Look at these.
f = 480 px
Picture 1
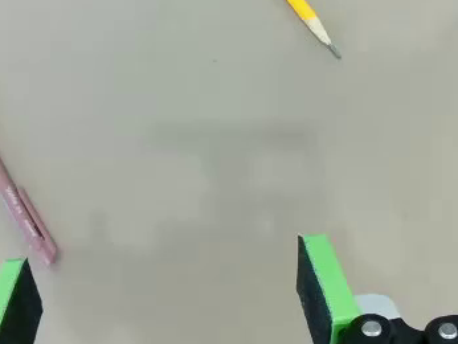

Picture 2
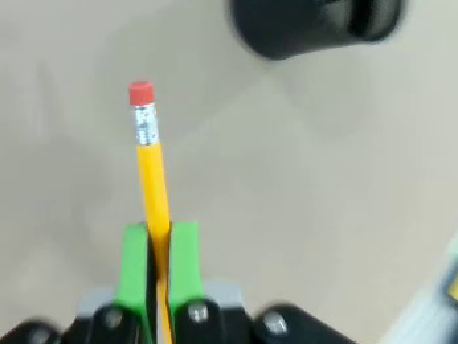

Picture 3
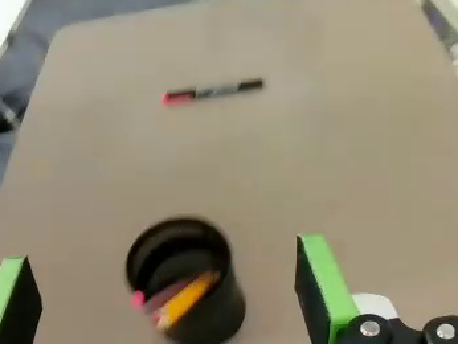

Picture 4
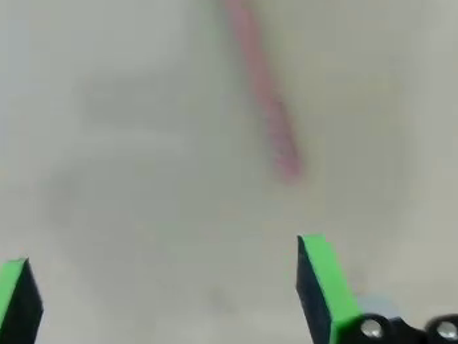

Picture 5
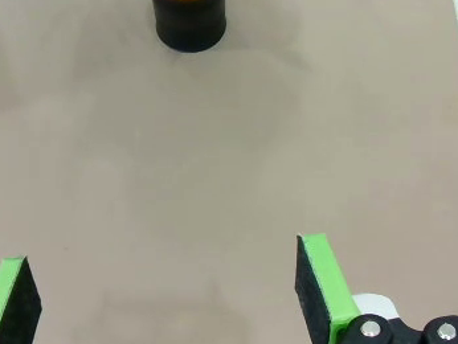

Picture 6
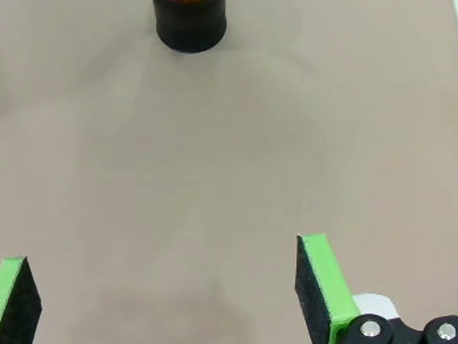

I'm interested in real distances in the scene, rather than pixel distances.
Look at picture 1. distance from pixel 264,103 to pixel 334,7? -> 6.7 centimeters
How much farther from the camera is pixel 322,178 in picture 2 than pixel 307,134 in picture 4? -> 13.7 centimeters
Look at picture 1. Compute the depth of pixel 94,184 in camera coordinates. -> 25.2 centimeters
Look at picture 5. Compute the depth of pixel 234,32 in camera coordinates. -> 53.8 centimeters
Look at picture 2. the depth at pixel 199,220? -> 34.6 centimeters
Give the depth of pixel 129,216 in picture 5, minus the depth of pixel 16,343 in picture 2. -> 37.9 centimeters
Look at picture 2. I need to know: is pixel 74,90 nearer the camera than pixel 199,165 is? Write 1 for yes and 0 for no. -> 1
